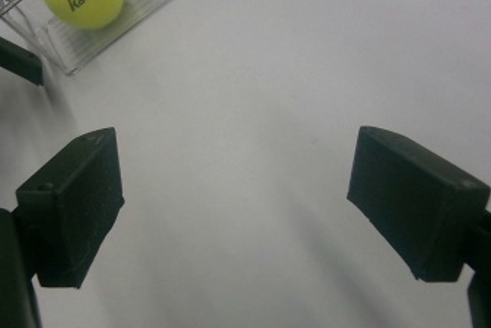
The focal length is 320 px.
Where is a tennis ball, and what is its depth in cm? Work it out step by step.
Pixel: (83, 0)
Edge pixels: (47, 3), (123, 3)
Apparent size = 123 - 47 = 76 px
Actual size ≈ 5.8 cm
Distance = focal length · actual size / apparent size = 320 · 5.8 / 76 = 24.4 cm
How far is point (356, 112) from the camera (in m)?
0.180
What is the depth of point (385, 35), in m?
0.194
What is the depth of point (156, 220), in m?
0.193
